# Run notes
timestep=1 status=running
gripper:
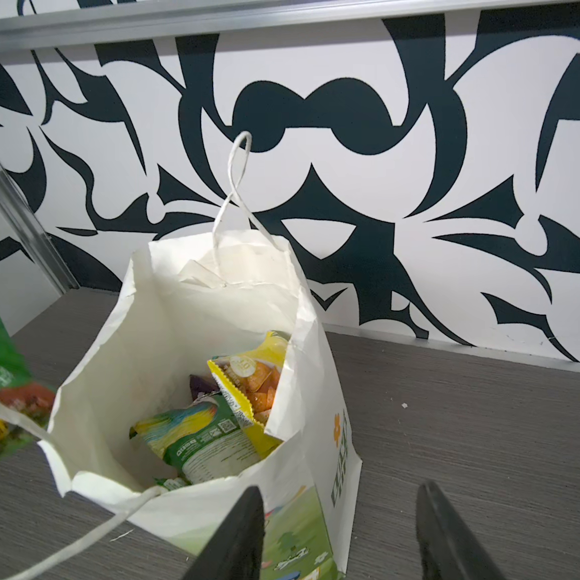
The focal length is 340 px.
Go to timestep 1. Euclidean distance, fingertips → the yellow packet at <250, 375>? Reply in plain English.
The gap is 177 mm.

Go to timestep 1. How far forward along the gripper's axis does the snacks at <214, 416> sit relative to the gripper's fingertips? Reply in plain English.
The snacks at <214, 416>: 166 mm.

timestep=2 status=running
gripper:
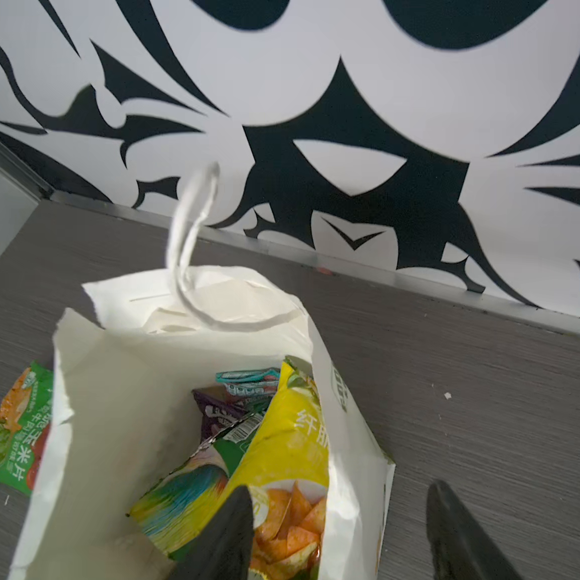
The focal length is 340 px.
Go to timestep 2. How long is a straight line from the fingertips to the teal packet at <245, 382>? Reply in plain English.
Estimated at 228 mm.

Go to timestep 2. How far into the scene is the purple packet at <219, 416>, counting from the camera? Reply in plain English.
Estimated at 325 mm.

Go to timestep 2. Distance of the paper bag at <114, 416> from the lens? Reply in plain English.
The paper bag at <114, 416> sits about 218 mm away.

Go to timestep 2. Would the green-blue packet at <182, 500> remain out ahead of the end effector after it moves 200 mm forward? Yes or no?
No.

